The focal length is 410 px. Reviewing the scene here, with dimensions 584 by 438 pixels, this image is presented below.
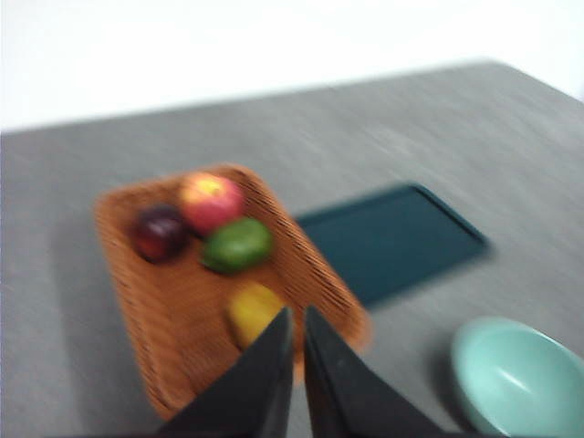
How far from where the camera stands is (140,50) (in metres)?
0.684

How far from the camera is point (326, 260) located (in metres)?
0.518

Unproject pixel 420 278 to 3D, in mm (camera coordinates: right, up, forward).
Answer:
(149, -73, 510)

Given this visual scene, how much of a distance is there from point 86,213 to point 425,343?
446 mm

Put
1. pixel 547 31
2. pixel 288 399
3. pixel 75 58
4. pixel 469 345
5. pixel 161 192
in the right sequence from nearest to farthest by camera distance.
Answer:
pixel 288 399, pixel 469 345, pixel 161 192, pixel 75 58, pixel 547 31

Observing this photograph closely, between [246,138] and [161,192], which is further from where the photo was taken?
[246,138]

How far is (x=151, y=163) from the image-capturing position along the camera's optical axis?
2.094 feet

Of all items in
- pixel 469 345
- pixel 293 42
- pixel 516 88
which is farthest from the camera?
pixel 516 88

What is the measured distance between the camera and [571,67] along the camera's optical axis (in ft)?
4.209

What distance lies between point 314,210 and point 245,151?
0.181 metres

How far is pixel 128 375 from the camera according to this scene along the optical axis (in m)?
0.384

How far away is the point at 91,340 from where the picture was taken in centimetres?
40.8

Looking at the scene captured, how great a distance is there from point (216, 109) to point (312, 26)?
25.3 cm

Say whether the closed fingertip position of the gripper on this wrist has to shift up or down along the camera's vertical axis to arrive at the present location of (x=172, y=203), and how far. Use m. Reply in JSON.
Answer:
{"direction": "up", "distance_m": 0.050}

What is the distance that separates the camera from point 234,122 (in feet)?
2.489

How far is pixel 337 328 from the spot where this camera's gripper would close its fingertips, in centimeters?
28.4

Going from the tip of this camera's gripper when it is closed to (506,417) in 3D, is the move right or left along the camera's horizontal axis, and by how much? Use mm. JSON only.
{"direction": "right", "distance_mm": 192}

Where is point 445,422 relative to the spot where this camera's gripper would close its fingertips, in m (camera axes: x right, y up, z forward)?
(0.134, -0.157, 0.259)

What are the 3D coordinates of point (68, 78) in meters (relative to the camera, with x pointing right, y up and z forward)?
(-0.362, 0.223, 0.656)

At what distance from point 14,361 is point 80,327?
0.061m

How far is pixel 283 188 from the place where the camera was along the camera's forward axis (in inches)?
24.62

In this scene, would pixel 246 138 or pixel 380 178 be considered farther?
pixel 246 138

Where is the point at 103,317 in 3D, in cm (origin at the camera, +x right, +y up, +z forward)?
(-20.1, -10.1, 42.8)

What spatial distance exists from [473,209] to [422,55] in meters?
0.545

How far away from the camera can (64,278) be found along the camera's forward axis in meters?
0.460

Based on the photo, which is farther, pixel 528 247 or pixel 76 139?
pixel 76 139

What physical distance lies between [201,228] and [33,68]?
1.302ft
